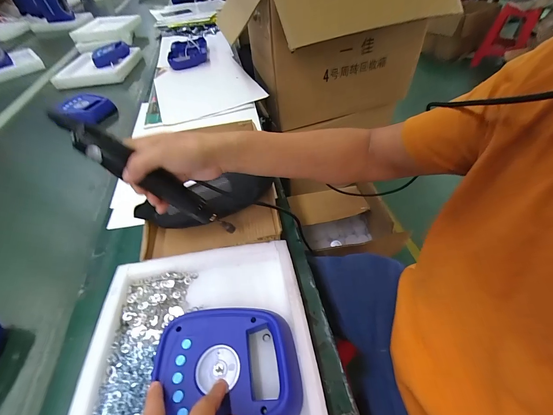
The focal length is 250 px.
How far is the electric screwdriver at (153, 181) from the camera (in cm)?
37.1
